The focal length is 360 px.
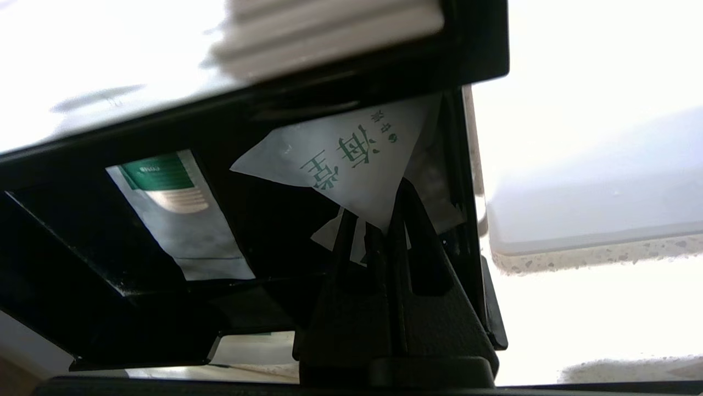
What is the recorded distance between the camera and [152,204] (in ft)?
0.513

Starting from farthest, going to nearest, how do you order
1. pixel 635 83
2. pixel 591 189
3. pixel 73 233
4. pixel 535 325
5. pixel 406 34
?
pixel 535 325 → pixel 73 233 → pixel 591 189 → pixel 635 83 → pixel 406 34

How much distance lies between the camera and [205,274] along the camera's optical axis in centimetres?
18.9

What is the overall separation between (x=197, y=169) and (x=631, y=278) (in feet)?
0.720

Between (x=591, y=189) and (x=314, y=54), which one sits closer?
(x=314, y=54)

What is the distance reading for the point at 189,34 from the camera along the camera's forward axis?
64mm

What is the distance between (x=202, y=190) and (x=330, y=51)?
10.7 centimetres

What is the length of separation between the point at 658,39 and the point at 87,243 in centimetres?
26.5

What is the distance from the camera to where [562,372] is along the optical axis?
250 millimetres

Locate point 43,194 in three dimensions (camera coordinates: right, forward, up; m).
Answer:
(-0.147, 0.166, 0.003)

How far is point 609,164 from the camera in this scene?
148 millimetres

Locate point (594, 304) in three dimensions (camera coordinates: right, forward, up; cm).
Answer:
(13.7, 20.1, -5.9)

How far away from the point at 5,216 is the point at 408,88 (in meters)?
0.198

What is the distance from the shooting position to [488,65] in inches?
2.45

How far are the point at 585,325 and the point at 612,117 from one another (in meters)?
0.138

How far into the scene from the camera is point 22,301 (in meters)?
0.164

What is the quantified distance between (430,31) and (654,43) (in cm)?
11.4

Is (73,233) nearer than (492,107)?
No

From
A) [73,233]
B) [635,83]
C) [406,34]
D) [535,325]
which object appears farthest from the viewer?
[535,325]

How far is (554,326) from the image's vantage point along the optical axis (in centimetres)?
21.7

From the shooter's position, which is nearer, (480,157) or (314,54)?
(314,54)

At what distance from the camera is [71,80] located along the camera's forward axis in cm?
7.2

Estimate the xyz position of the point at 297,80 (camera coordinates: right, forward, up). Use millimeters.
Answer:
(-11, 67, 23)
